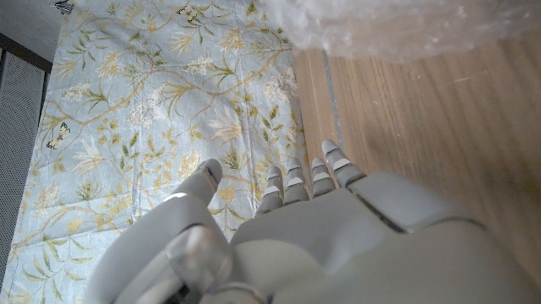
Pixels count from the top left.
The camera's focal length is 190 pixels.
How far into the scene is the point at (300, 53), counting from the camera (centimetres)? 49 cm from the camera.
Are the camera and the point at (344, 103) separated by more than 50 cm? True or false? False.
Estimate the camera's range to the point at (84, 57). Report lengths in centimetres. It's about 68 cm away.
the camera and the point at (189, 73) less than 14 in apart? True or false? False.
